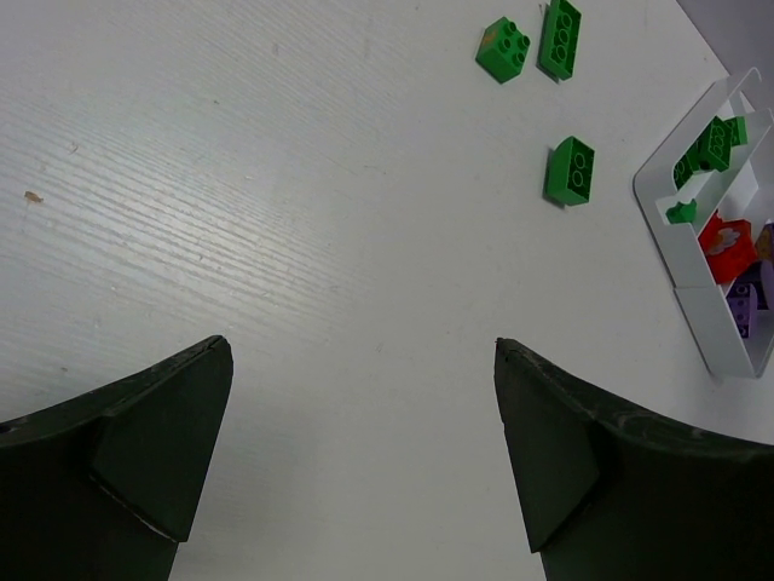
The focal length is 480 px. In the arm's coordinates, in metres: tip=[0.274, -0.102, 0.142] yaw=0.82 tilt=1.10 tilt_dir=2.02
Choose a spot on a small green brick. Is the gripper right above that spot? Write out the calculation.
Small green brick: at (552, 51)
Going straight down, the gripper lands at: (232, 344)
Error right in the picture ~ 0.254 m
Error up in the picture ~ 0.245 m
Picture right, in the arm's axes = (cos(yaw), sin(yaw)) = (cos(0.82), sin(0.82)) = (0.682, 0.731)
Picture up, in the arm's axes = (-sin(yaw), cos(yaw)) = (-0.731, 0.682)
Move = error right * picture right + error up * picture up = 0.254 * (0.682, 0.731) + 0.245 * (-0.731, 0.682) = (-0.006, 0.353) m
Target = tip + move = (0.274, -0.102) + (-0.006, 0.353) = (0.268, 0.251) m
Distance to move = sqrt((-0.006)**2 + 0.353**2) = 0.353 m
Lined up (within 0.02 m)? 0.353 >= 0.02, so no
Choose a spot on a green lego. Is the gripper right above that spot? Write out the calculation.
Green lego: at (503, 47)
Going straight down, the gripper lands at: (232, 344)
Error right in the picture ~ 0.180 m
Error up in the picture ~ 0.216 m
Picture right, in the arm's axes = (cos(yaw), sin(yaw)) = (cos(0.82), sin(0.82)) = (0.682, 0.731)
Picture up, in the arm's axes = (-sin(yaw), cos(yaw)) = (-0.731, 0.682)
Move = error right * picture right + error up * picture up = 0.180 * (0.682, 0.731) + 0.216 * (-0.731, 0.682) = (-0.035, 0.279) m
Target = tip + move = (0.274, -0.102) + (-0.035, 0.279) = (0.239, 0.177) m
Distance to move = sqrt((-0.035)**2 + 0.279**2) = 0.281 m
Lined up (within 0.02 m)? 0.281 >= 0.02, so no
